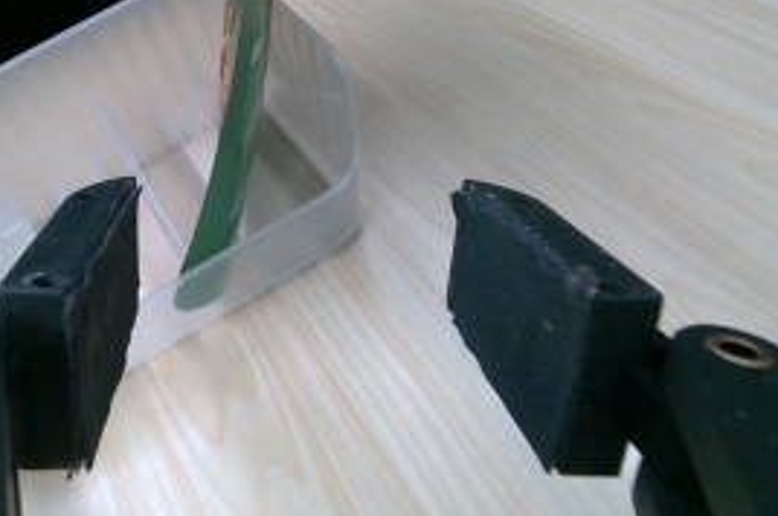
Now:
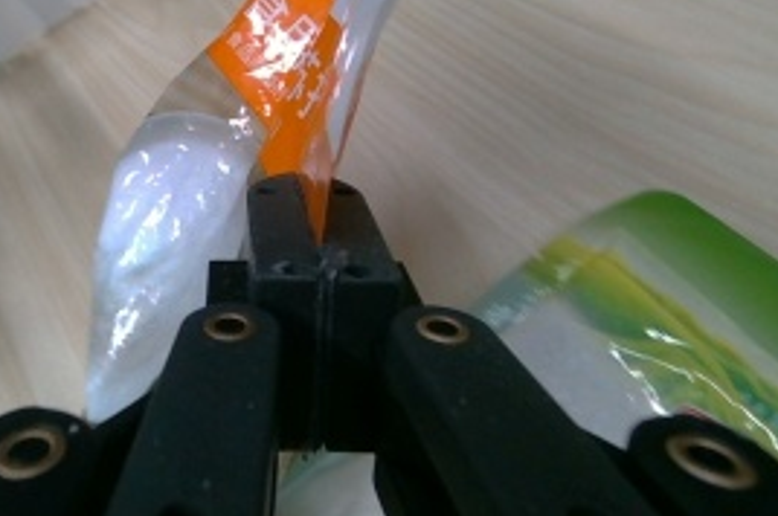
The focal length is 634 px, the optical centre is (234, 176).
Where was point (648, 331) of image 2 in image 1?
out of view
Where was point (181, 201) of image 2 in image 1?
out of view
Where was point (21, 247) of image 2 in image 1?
out of view
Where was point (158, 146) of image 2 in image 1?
out of view
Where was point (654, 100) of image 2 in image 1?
out of view
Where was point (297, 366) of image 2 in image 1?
on the gripper
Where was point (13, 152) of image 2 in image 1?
out of view
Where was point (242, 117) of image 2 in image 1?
out of view
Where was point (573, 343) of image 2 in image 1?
out of view
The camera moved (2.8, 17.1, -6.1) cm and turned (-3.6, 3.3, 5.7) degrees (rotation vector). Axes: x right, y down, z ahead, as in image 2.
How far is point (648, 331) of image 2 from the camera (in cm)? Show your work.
Same point in image 1: out of view, so can't triangulate
Depth by eye ≈ 15.7 cm
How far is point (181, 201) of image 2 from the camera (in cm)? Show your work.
Same point in image 1: out of view, so can't triangulate
Depth by eye ≈ 17.0 cm
